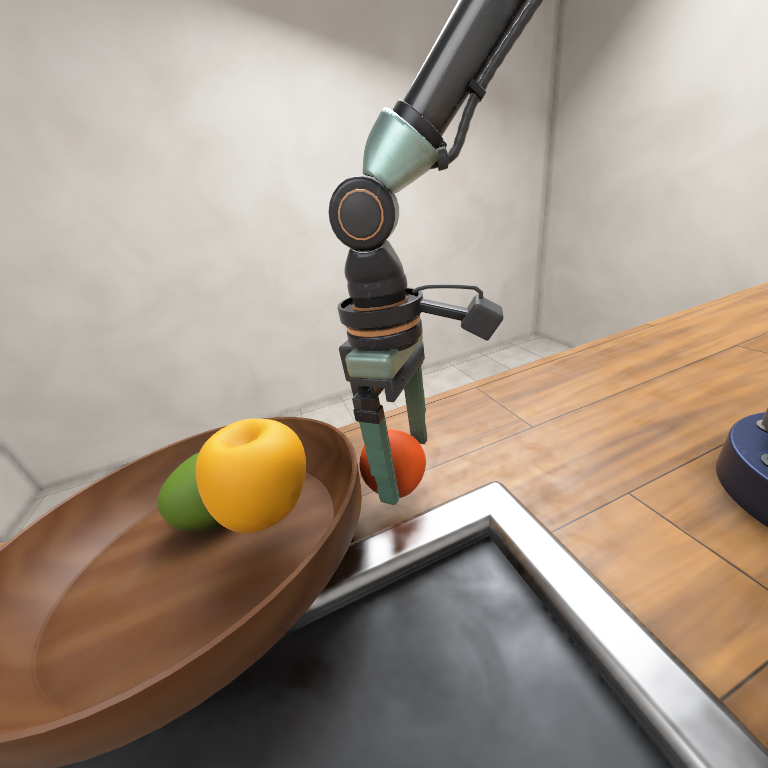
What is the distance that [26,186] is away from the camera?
57.64 inches

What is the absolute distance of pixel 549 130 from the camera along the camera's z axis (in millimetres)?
2217

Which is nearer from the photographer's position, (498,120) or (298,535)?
(298,535)

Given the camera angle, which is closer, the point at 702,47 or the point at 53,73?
the point at 53,73

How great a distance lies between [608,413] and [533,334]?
2.649m

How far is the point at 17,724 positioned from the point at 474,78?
19.25 inches

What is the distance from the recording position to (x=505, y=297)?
263.2 cm

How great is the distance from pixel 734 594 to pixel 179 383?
2.322 meters

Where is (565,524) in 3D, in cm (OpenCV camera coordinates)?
(18.4, 14.3, 33.9)

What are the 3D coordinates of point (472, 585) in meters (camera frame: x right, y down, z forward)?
(0.078, 0.178, 0.295)

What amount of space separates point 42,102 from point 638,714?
240.0 cm

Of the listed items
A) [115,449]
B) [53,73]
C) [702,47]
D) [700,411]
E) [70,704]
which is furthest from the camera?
[115,449]

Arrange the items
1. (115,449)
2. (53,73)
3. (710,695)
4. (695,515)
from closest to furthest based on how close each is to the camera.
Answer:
(710,695), (695,515), (53,73), (115,449)

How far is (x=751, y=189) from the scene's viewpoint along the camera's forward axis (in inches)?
56.83

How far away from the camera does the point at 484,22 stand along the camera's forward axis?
177 millimetres

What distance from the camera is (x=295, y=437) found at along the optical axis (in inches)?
12.06

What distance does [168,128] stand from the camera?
5.094 feet

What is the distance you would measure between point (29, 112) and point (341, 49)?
4.591 ft

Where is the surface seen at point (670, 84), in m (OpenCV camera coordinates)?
(1.365, -1.427, 1.589)

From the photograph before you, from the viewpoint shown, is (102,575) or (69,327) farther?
(69,327)

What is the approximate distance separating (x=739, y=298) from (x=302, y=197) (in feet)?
6.157

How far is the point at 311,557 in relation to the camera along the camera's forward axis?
233 mm

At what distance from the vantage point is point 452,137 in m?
2.016
